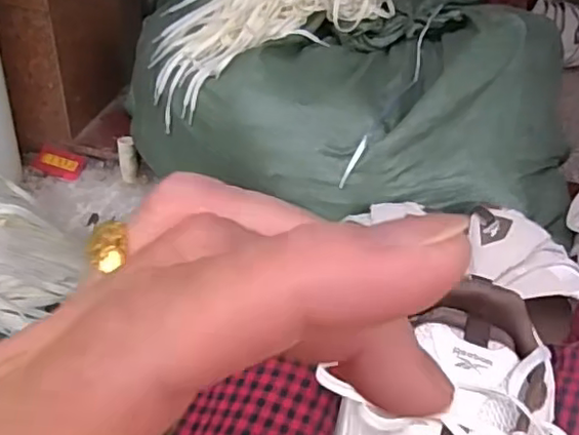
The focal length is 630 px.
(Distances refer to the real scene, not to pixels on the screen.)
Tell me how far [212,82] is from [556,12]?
3.223ft

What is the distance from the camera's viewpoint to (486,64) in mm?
860

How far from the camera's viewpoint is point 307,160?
80.2cm

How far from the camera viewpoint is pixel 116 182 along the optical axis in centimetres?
108.8

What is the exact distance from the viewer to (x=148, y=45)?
98.4 cm

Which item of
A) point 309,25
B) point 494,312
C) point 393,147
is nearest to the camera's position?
point 494,312

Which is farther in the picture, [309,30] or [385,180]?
[309,30]

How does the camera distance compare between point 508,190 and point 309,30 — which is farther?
point 309,30

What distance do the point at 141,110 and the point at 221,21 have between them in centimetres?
18.9

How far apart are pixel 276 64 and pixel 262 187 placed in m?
0.169

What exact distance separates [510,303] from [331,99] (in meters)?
0.466

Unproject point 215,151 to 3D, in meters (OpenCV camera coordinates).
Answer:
(-0.100, -0.091, 0.858)

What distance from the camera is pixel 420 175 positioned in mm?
822

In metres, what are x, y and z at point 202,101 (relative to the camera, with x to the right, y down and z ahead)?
(-0.117, -0.159, 0.854)

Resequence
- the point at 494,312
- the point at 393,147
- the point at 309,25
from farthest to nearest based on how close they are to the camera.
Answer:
1. the point at 309,25
2. the point at 393,147
3. the point at 494,312

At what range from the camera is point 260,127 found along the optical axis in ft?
2.639

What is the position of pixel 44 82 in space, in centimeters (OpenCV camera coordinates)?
(-41.1, -22.8, 106.5)

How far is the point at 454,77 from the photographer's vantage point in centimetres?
84.0

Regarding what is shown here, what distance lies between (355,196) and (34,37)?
0.588m

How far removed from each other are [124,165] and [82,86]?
160mm

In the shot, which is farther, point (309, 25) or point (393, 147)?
point (309, 25)

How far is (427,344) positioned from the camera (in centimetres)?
39.2

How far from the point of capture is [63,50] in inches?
40.58
